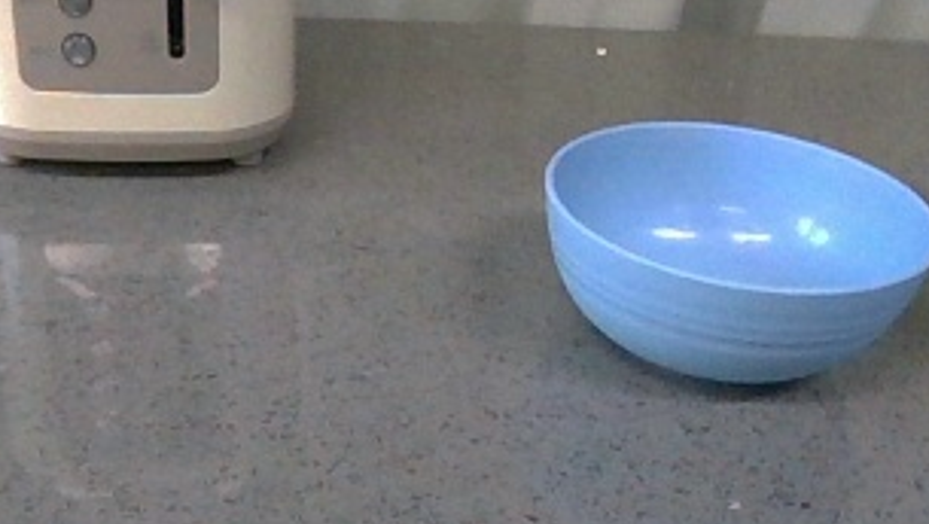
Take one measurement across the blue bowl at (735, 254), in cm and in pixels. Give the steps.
Actual span ≈ 11.6 cm
Edge pixels: (550, 224), (916, 285)
Apparent span = √((916 − 550)² + (285 − 224)²) = 371 px
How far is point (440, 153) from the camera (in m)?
0.59
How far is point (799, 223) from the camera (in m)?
0.47
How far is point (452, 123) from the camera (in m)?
0.63
